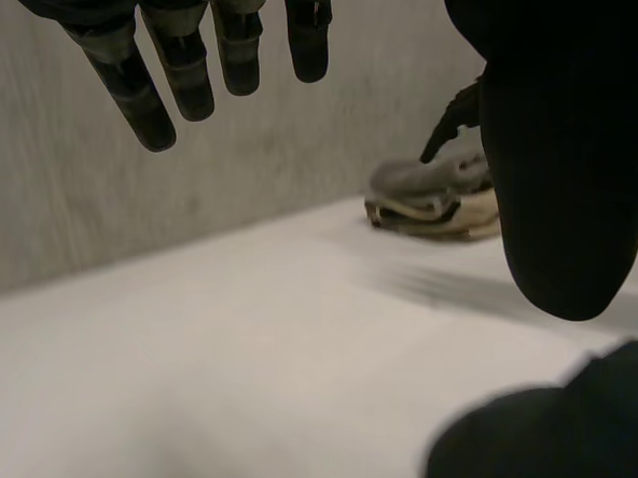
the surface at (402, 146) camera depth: 45.5 inches
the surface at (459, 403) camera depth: 11.4 inches
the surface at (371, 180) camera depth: 28.5 inches
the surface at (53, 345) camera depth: 17.3 inches
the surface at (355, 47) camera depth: 39.0 inches
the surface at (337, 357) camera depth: 14.2 inches
